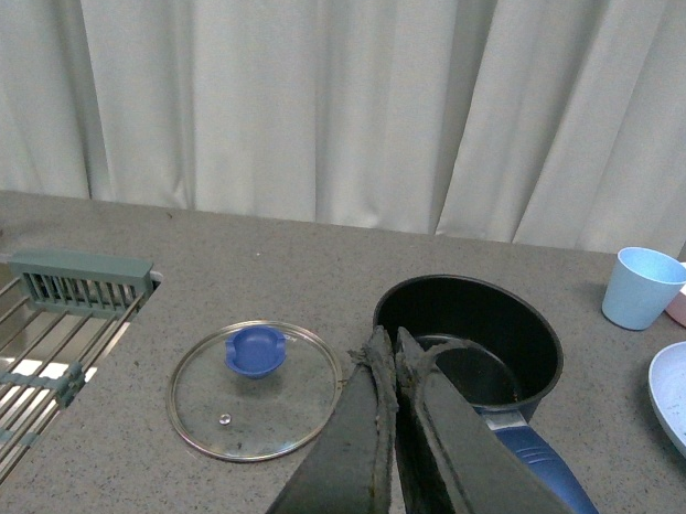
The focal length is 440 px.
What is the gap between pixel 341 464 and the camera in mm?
61

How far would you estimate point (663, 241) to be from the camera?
2.243 feet

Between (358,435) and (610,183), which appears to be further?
(610,183)

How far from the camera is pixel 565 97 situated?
1.953ft

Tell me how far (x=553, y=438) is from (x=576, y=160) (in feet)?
1.290

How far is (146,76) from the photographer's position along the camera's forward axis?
63.0 centimetres

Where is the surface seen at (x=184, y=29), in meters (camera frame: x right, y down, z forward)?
(-0.217, -0.312, 0.602)

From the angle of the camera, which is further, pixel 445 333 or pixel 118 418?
pixel 445 333

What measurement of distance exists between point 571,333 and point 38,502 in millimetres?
568

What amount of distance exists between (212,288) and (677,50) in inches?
26.09

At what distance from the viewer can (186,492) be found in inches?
13.67

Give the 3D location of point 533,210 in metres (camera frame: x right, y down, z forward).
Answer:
(0.293, -0.072, 0.676)

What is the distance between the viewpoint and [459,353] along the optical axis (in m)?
0.486

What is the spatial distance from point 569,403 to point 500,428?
169 mm

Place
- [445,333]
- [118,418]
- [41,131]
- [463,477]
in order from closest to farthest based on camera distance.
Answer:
[463,477] < [118,418] < [445,333] < [41,131]

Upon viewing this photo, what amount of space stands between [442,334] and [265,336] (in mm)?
205

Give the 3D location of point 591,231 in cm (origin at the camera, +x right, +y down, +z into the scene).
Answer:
(39.7, -4.1, 69.9)

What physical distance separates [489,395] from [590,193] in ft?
1.254

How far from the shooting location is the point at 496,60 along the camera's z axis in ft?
1.825

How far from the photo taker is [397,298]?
1.489 ft

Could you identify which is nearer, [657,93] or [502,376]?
[502,376]

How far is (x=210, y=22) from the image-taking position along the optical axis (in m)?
0.584

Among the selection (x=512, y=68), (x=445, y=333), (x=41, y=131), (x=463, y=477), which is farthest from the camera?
(x=41, y=131)
